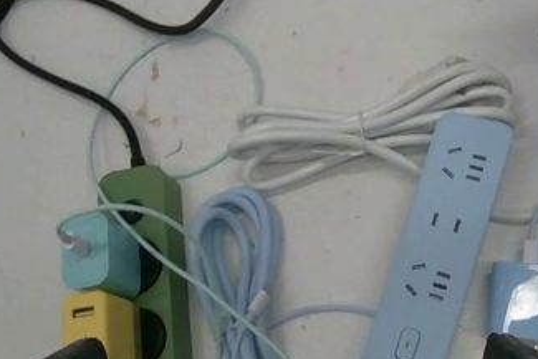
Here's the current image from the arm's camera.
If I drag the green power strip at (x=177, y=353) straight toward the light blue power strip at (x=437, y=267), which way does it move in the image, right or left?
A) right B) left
A)
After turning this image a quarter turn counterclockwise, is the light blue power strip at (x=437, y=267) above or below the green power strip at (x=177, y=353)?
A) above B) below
A)
